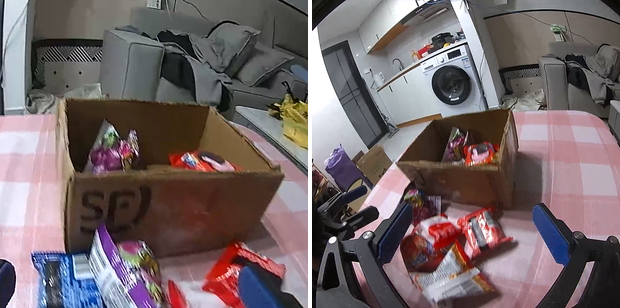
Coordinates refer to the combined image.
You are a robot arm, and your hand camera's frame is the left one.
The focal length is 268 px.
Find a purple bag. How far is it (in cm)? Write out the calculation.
Position in the image: (111, 151)
Endpoints: (93, 144), (139, 160)
Size in the image = √((139 − 93)² + (160 − 144)²) = 49 px
Real size ≈ 7.2 cm
Depth = focal length × real size ÷ size in the image = 268 × 7.2 ÷ 49 = 39.4 cm
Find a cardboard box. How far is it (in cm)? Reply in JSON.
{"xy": [168, 212], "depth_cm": 28.6}
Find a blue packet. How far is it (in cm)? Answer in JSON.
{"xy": [69, 298], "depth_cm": 24.1}
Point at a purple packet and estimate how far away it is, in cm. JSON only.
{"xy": [130, 286], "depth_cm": 20.1}
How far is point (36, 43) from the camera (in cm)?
219.3
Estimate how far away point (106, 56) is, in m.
2.184
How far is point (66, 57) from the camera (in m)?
2.371
